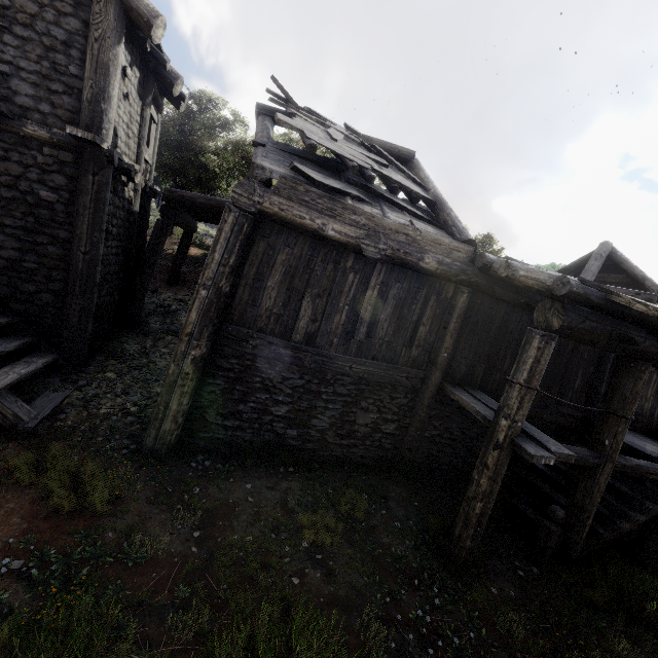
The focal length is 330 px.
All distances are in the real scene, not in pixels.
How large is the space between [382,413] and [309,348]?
2.26m

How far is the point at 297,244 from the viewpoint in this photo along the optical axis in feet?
20.3

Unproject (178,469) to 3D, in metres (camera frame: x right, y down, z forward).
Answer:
(-2.63, 2.45, 5.75)

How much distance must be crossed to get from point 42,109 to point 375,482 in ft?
33.1

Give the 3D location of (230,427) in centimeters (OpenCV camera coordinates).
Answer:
(-191, 191, 639)

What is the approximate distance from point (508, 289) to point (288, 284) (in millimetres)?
4917

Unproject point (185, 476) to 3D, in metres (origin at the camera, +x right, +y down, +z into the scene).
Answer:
(-2.46, 2.53, 5.65)

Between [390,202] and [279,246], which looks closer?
[279,246]

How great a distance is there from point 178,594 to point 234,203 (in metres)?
5.62

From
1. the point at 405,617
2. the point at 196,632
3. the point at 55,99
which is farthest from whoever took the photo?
the point at 55,99

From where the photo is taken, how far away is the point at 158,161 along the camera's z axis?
21.1 meters

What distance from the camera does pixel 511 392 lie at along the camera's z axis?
5.33 metres

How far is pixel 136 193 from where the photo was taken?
9375 mm

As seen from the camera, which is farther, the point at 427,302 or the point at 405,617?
the point at 427,302

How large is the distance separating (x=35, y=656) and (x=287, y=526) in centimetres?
300

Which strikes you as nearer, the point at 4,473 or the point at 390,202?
the point at 4,473

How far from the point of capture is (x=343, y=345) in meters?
6.67

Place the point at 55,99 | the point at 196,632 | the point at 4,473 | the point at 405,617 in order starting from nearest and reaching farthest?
the point at 196,632, the point at 405,617, the point at 4,473, the point at 55,99

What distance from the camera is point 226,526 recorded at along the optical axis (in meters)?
4.95

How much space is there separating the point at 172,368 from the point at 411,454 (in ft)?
17.7

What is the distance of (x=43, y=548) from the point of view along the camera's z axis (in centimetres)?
385

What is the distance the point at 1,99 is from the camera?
6301mm

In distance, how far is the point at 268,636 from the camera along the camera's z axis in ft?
11.0
